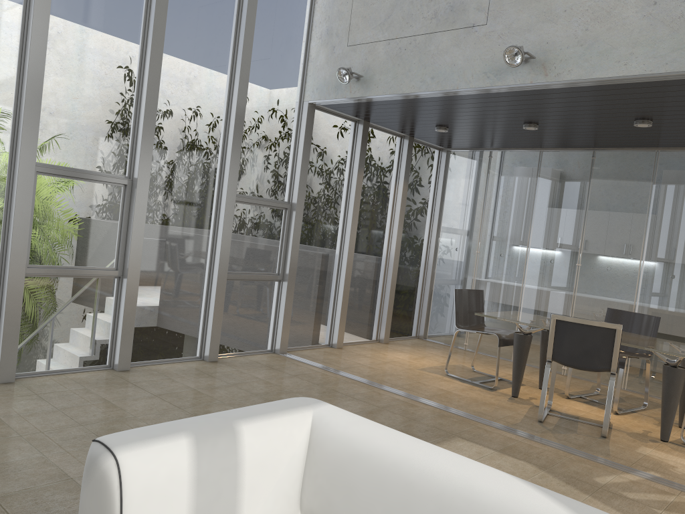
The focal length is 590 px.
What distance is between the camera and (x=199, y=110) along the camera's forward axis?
539 cm

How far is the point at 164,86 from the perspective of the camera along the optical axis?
5108 millimetres

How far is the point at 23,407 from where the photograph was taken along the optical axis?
387cm

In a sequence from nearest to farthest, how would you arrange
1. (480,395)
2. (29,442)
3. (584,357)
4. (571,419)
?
(29,442) → (584,357) → (571,419) → (480,395)

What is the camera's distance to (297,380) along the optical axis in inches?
212

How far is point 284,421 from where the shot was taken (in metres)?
2.14

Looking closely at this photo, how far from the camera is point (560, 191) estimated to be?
7194 mm

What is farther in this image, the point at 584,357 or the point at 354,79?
the point at 354,79

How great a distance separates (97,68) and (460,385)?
435 centimetres

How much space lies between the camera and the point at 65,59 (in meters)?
4.48

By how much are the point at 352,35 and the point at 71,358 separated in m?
3.92

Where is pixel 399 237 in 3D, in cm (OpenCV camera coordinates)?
(73, -26, 768)

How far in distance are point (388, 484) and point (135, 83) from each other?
415 cm

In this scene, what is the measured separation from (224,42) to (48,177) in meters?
2.06

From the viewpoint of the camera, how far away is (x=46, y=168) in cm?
444

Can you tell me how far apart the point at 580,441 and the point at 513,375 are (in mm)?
1173

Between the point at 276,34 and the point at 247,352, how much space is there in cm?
324

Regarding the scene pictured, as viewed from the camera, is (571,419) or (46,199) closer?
(46,199)

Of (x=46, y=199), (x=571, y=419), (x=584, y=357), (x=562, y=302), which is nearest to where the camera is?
(x=46, y=199)

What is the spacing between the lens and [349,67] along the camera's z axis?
5.86 metres

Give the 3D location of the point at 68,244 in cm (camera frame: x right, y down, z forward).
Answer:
(-215, -10, 466)

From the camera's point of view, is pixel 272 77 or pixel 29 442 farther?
pixel 272 77

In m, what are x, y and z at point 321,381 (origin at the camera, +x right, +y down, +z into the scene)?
(-0.19, 1.14, 5.43)
